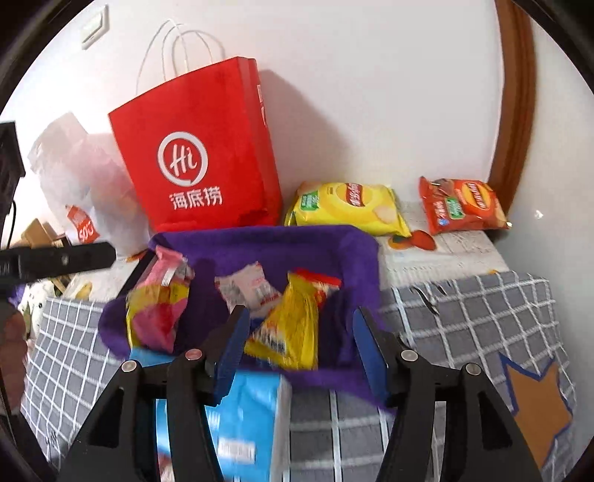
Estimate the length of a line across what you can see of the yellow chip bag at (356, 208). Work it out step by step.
Real span ≈ 16.3 cm
Endpoints: (294, 204), (398, 211)
Apparent span = √((398 − 294)² + (211 − 204)²) = 104 px
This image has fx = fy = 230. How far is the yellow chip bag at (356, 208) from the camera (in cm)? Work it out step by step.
Distance from the camera = focal length × real span / apparent span = 230 × 16.3 / 104 = 36.0 cm
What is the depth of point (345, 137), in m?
0.346
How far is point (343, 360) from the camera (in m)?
0.188
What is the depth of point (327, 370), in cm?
16.5
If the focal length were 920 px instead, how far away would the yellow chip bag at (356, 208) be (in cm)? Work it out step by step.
Distance from the camera = focal length × real span / apparent span = 920 × 16.3 / 104 = 144.2 cm
